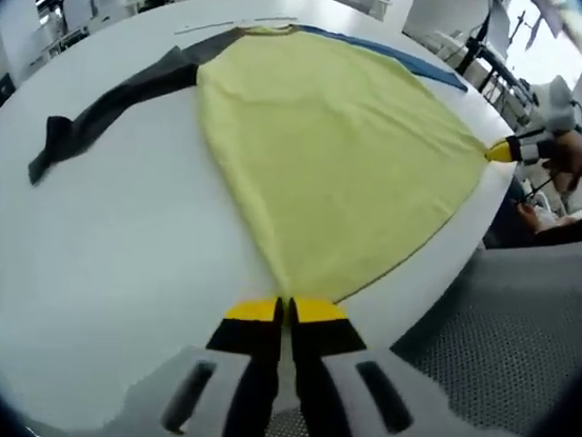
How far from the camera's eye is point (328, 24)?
15.35 inches

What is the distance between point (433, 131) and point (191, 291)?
30.3 centimetres

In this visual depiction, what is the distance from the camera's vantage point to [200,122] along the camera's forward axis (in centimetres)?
18.0

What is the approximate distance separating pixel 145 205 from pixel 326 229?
0.132 m

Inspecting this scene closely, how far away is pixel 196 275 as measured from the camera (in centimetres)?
12.5

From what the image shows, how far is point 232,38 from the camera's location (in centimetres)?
28.0

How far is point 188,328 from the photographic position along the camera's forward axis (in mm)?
111

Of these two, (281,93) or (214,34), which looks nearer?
(281,93)

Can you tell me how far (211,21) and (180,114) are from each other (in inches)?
15.45

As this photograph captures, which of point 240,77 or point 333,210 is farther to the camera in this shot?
point 240,77

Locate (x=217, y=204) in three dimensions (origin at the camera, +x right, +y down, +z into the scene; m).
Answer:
(-0.051, -0.009, 0.147)

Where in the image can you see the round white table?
[95, 273]

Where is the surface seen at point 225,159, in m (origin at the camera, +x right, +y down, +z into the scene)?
(-0.050, -0.045, 0.163)

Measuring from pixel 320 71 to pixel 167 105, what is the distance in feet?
0.638

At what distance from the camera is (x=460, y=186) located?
0.631 feet

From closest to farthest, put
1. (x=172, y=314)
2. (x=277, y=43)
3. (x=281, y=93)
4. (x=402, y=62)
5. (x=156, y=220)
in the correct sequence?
(x=172, y=314) < (x=156, y=220) < (x=281, y=93) < (x=277, y=43) < (x=402, y=62)

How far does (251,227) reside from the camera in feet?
0.468

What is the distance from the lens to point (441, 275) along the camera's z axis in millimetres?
147
